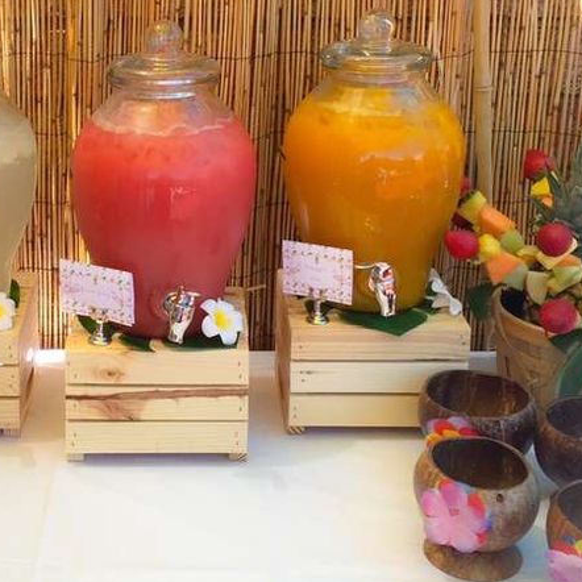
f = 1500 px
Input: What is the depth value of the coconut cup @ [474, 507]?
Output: 1.53 meters
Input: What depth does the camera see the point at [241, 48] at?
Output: 1.99 meters
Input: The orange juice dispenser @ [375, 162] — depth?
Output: 1.78 meters
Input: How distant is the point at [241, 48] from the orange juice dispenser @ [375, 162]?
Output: 0.30 meters
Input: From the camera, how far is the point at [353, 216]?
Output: 1.80 meters
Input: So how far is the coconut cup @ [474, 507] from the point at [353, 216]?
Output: 0.41 meters
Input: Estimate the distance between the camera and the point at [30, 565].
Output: 1.59 meters
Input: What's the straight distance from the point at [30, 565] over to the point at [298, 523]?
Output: 0.30 meters
